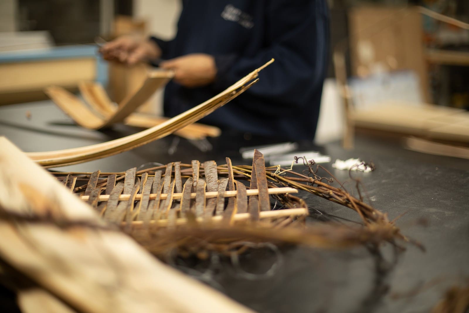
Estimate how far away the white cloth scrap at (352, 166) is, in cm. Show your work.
Edge pixels: (332, 163), (373, 168)
True size: about 9.5 cm
Size in the image = sqrt((373 - 332)^2 + (168 - 163)^2) = 41 px
Focal length: about 390 px
Distance = focal length * true size / size in the image = 390 * 9.5 / 41 = 90.4 cm
